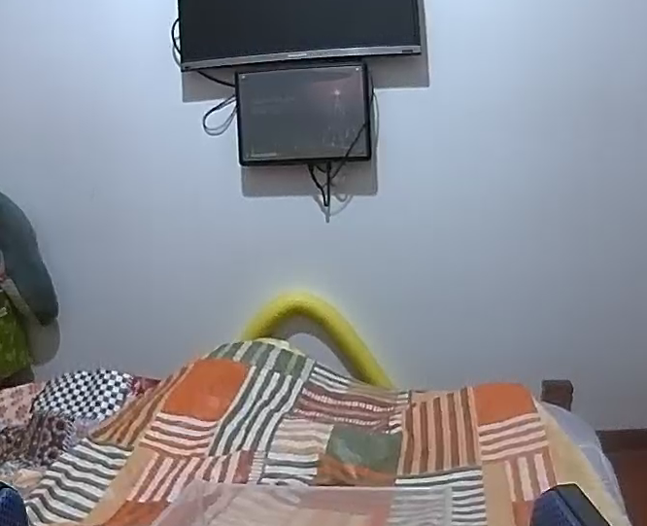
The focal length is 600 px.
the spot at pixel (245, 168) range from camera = 6.0 feet.
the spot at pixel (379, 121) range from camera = 5.8 feet.
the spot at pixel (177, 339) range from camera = 6.3 feet.
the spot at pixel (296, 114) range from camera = 5.6 feet.
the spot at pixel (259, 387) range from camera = 3.4 feet.
